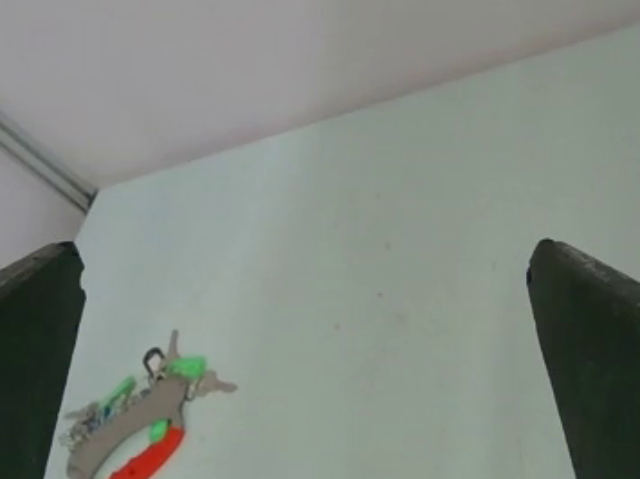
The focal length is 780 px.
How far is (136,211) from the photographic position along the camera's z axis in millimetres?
1001

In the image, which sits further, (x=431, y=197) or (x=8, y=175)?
(x=8, y=175)

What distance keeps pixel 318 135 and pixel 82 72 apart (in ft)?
0.977

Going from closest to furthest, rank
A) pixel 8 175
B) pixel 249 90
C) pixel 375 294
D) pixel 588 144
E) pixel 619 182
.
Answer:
pixel 619 182
pixel 588 144
pixel 375 294
pixel 249 90
pixel 8 175

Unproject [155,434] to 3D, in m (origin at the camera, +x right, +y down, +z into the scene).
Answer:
(-0.152, 0.180, 0.735)

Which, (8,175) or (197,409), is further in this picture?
(8,175)

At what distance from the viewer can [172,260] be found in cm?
88.5

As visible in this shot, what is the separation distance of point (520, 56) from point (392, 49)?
12.5cm

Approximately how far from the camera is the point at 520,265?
0.599 meters

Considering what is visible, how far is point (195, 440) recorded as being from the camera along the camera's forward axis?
0.701 metres

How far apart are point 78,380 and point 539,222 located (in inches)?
20.72

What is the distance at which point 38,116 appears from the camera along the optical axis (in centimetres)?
99.9

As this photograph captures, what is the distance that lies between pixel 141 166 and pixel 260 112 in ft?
0.755

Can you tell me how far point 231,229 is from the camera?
0.850 m

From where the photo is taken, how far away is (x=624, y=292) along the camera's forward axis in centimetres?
11.3

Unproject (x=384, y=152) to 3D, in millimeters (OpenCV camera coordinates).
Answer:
(64, -88, 772)

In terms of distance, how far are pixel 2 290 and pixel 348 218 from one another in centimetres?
63.9

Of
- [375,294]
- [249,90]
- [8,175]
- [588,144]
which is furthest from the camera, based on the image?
[8,175]

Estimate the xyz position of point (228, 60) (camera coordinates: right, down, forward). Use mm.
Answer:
(-101, -197, 835)

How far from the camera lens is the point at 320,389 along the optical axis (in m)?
0.648

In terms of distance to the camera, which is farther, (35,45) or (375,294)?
(35,45)

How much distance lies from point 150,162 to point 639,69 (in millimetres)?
630

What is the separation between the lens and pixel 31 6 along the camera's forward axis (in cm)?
83.4
